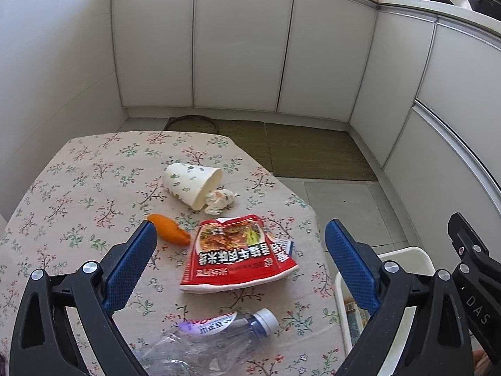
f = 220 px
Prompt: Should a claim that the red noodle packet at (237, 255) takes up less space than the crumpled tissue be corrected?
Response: Yes

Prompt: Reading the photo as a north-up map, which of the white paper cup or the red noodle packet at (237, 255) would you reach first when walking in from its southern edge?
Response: The red noodle packet

